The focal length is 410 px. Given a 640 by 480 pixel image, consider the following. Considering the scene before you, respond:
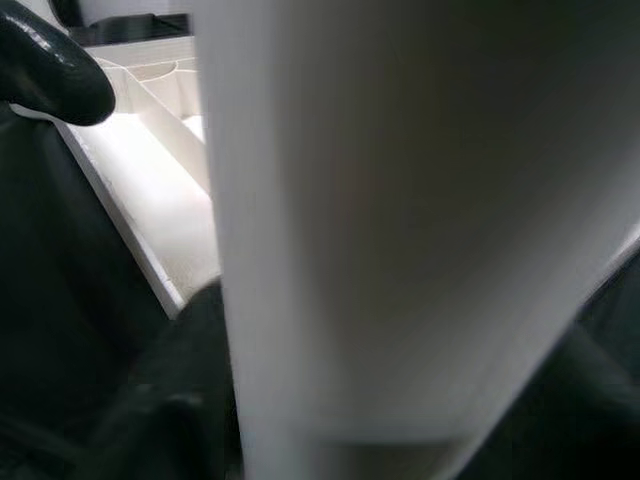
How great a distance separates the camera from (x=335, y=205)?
0.175ft

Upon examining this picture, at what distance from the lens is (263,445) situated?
6.3 cm

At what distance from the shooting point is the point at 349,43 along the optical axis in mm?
44

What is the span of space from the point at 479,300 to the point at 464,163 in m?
0.021

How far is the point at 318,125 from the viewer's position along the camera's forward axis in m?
0.048

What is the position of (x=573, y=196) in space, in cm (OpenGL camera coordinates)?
(3.0, 0.5, -4.9)

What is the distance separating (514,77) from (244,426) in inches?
2.39

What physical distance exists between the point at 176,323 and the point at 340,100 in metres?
0.044

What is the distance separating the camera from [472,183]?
0.163ft

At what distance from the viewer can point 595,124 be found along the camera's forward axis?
43 mm

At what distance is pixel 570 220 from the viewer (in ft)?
0.167

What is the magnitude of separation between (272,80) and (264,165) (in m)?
0.010

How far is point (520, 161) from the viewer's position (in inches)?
1.88

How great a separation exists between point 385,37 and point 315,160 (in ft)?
0.052

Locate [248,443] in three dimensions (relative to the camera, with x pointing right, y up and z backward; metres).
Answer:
(-0.011, -0.033, -0.064)

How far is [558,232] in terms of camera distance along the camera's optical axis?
0.172 feet

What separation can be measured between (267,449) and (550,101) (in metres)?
0.061

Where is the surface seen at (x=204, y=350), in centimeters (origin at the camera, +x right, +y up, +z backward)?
(-1.7, -1.7, -6.1)
